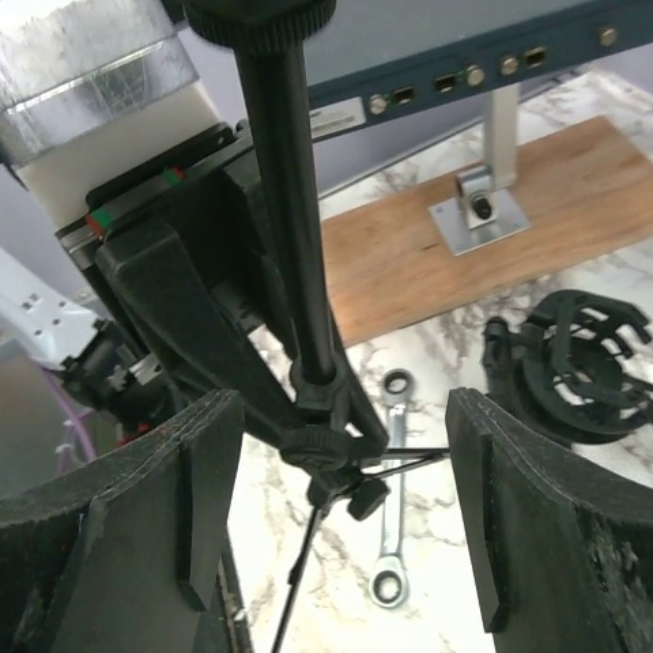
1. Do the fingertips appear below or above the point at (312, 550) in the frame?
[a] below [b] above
b
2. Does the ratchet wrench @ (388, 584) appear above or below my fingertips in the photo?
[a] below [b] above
a
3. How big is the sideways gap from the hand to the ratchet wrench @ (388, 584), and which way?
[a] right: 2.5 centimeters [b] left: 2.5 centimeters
a
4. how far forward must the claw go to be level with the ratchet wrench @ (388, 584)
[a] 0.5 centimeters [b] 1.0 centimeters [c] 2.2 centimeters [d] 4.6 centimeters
d
